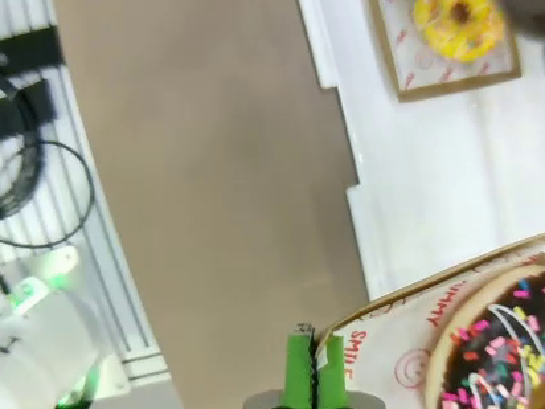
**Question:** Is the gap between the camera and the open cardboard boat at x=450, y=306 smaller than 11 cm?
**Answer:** no

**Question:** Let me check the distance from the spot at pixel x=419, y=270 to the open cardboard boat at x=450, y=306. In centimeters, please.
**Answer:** ~35.0 cm

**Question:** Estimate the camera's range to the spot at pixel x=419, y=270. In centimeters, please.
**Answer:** ~50.1 cm

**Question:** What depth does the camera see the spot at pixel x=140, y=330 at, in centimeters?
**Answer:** ~67.4 cm

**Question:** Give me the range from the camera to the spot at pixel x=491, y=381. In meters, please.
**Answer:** ~0.156 m

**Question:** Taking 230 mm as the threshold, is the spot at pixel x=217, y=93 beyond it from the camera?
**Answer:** yes

